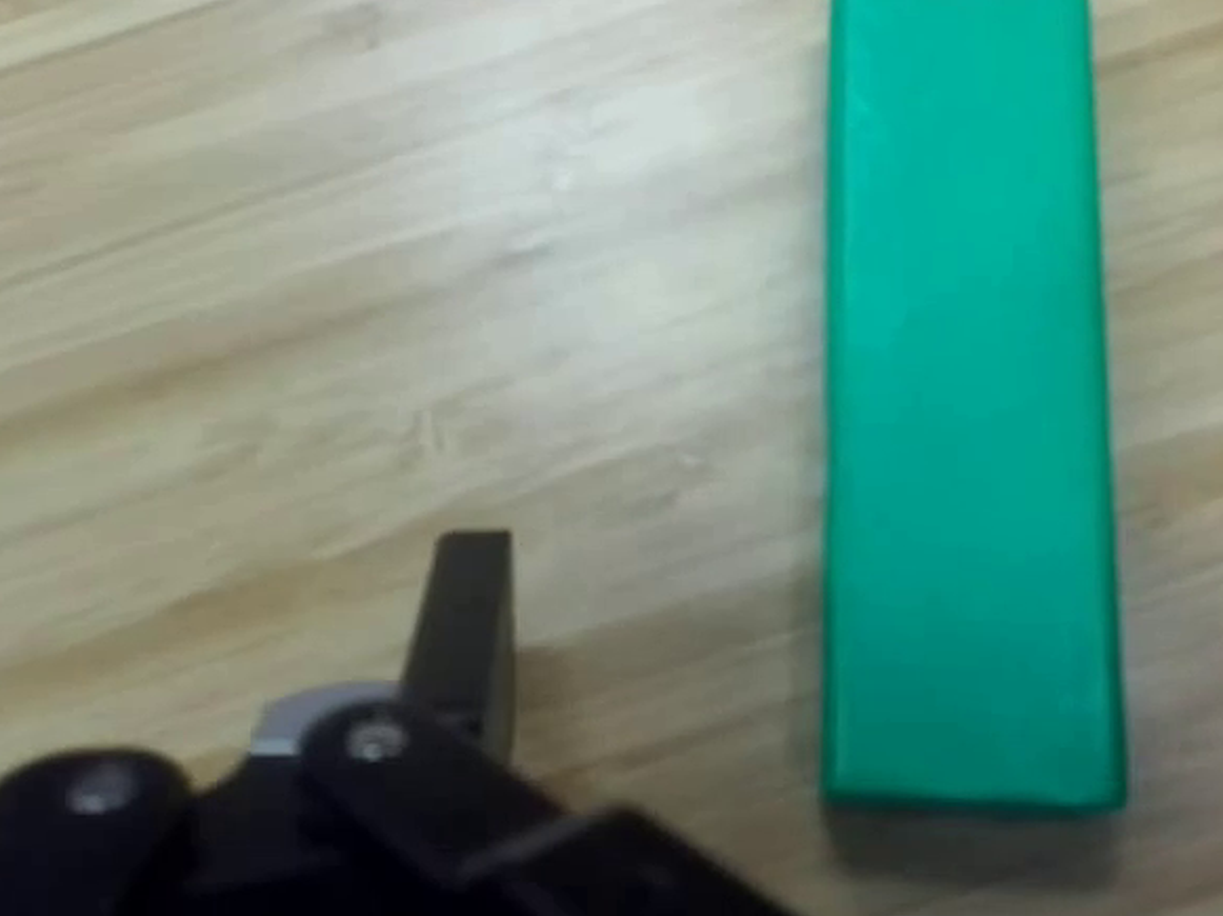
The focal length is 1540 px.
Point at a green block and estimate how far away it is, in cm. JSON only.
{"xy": [973, 394], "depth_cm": 16.0}
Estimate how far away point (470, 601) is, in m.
0.14
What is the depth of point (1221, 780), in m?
0.17
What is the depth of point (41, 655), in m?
0.18
